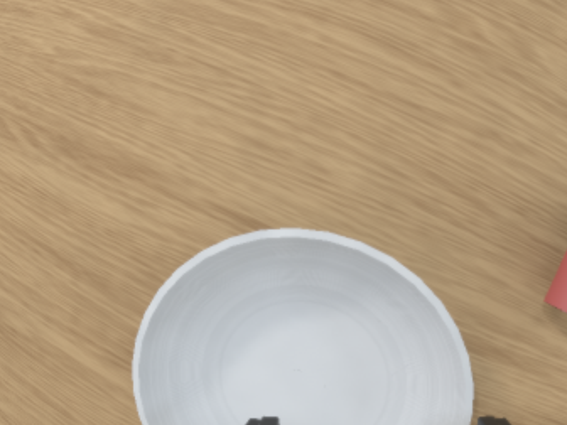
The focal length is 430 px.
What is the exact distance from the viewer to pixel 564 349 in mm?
161

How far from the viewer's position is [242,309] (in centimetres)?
18.1

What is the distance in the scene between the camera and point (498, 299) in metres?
0.167

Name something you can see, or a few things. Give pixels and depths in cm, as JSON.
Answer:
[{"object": "bowl", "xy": [311, 366], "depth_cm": 17.8}]

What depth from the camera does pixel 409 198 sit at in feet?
0.571

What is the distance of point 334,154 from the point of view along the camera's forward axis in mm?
180

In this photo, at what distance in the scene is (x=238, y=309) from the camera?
181 mm

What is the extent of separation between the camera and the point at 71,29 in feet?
0.672
